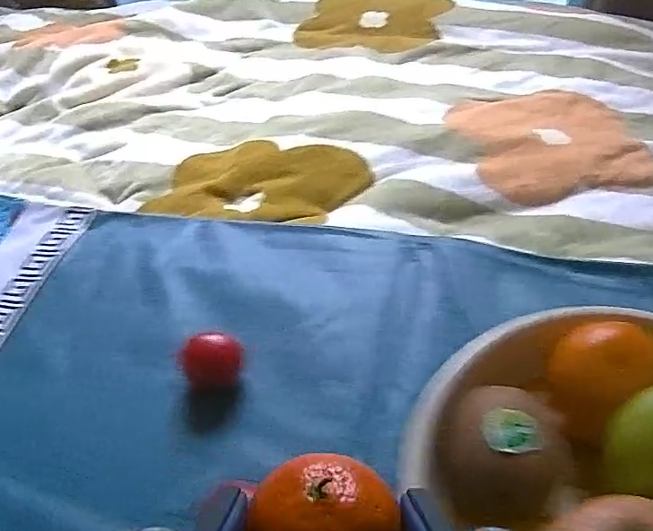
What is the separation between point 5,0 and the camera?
1572mm

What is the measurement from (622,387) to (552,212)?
52.9 centimetres

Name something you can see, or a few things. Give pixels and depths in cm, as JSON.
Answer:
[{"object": "blue blanket", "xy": [310, 297], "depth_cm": 38.6}]

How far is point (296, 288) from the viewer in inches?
15.44

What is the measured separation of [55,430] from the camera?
32.4 centimetres

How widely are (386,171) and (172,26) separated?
64.7 centimetres

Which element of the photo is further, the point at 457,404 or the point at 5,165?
the point at 5,165

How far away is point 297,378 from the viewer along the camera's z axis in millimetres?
342

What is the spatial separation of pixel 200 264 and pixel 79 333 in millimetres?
87

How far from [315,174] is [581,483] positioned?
591 millimetres

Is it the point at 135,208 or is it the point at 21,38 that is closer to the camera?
the point at 135,208

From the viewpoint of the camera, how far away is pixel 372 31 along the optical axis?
1.135m

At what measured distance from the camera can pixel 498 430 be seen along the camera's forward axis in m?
0.257

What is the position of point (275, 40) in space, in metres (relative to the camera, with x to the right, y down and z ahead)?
(-0.089, -0.406, 1.156)

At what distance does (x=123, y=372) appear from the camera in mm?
352

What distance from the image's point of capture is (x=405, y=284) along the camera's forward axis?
389 mm

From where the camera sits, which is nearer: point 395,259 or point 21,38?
point 395,259

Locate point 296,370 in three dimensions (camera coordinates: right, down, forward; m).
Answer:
(-0.016, 0.054, 0.345)
